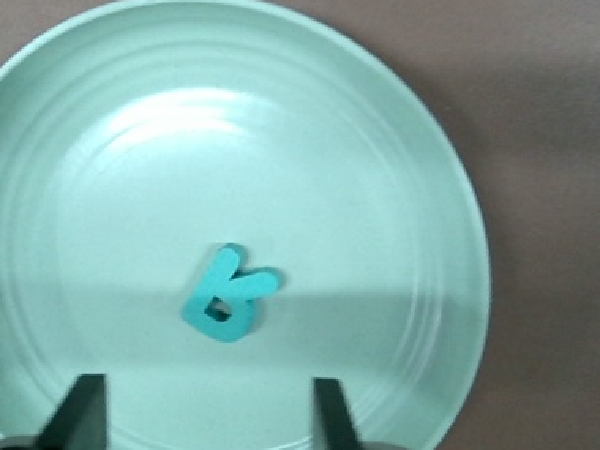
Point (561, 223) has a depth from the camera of 9 in.
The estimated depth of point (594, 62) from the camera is 8 in.
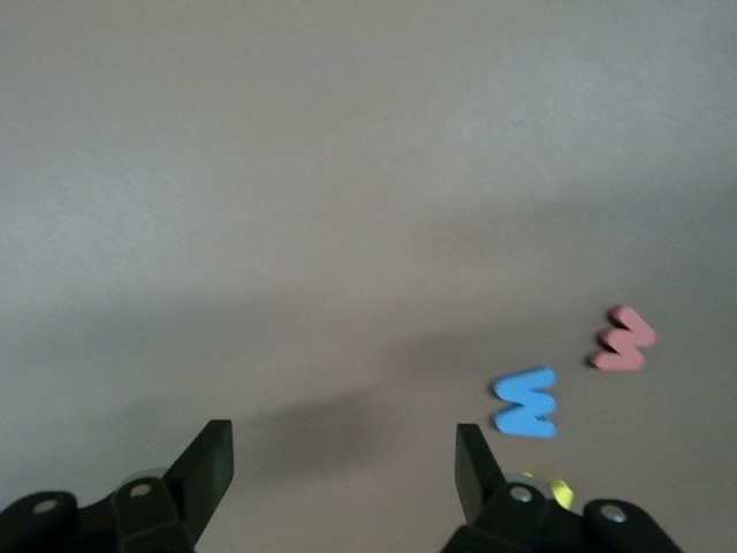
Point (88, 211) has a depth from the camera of 9 in.
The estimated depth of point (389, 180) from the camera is 9 in.
